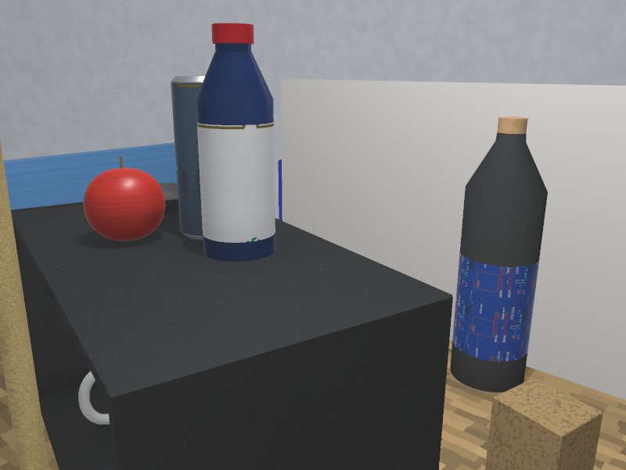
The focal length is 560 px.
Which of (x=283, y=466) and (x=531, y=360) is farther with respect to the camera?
(x=531, y=360)

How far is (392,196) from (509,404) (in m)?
0.644

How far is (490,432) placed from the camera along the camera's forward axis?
484mm

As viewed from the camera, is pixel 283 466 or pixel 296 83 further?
pixel 296 83

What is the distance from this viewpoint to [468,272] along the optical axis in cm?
63.9

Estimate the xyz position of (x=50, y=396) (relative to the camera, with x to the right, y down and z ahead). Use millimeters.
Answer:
(-293, 180, 627)

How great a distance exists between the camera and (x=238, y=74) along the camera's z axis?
0.395 m

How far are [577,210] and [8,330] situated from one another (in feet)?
2.559

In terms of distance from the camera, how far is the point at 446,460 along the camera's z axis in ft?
1.769

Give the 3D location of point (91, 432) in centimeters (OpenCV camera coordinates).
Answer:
(-22.3, 19.9, 56.5)

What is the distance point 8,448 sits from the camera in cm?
55.3

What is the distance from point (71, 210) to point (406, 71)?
2.379m

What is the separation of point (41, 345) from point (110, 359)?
1.287 feet

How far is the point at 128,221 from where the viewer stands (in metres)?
0.446

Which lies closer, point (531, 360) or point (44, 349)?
point (44, 349)

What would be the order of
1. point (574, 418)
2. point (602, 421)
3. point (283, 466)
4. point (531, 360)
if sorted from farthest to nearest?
point (531, 360)
point (602, 421)
point (574, 418)
point (283, 466)

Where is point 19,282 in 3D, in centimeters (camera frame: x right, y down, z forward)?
(-18.9, 3.0, 36.0)

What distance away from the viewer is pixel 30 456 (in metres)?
0.388

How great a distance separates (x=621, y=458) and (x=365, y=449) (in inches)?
13.43

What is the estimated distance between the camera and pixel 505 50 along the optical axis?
2653 millimetres

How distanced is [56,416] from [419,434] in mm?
409

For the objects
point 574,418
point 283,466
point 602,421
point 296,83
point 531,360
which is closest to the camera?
point 283,466

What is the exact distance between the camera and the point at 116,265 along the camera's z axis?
0.414 m
